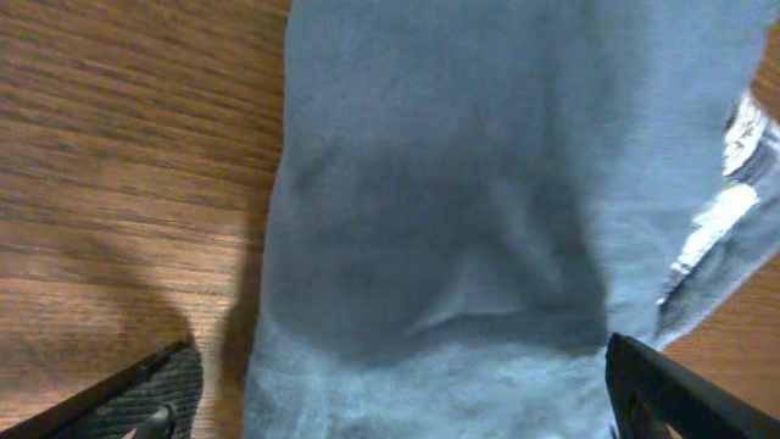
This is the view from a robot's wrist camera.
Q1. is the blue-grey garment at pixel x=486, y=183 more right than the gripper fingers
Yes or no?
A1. yes

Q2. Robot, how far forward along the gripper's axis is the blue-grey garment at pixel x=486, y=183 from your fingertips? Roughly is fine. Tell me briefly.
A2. 0.03 m ahead.

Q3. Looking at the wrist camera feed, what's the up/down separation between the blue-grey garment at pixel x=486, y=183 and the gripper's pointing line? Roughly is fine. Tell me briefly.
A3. Roughly 0.04 m up.

